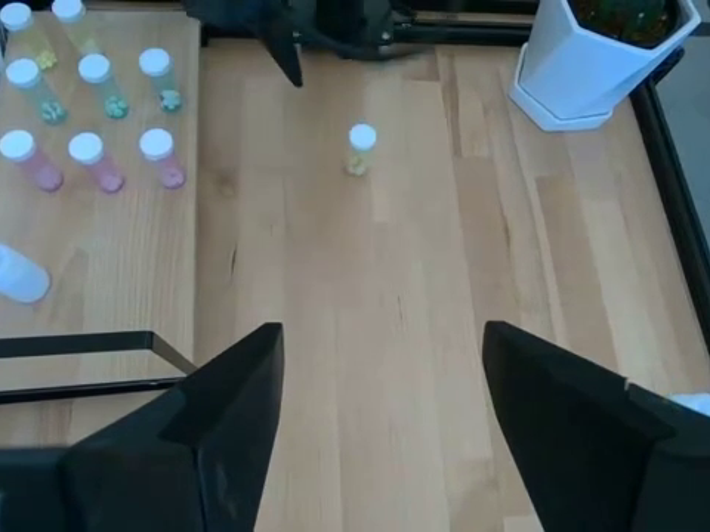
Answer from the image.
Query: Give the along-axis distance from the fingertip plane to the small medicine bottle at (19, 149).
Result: Roughly 29.9 centimetres.
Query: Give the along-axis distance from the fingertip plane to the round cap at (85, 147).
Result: Roughly 30.4 centimetres.
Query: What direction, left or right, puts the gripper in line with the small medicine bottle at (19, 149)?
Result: Left.
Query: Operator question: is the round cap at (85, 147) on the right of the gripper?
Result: No.
